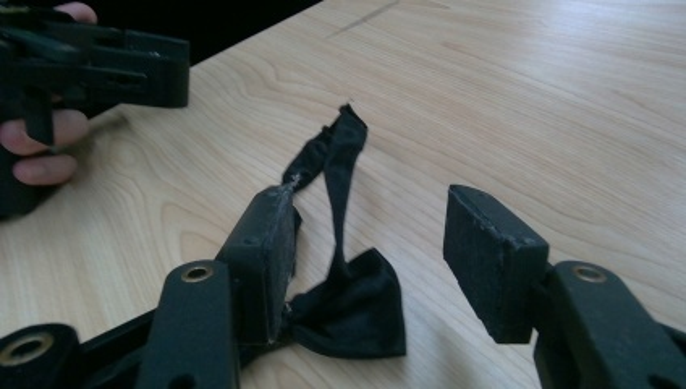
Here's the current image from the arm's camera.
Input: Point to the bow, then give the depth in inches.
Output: 356,312, 4.9 in
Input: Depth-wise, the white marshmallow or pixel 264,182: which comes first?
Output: I can't tell, because I don't see any white marshmallow.
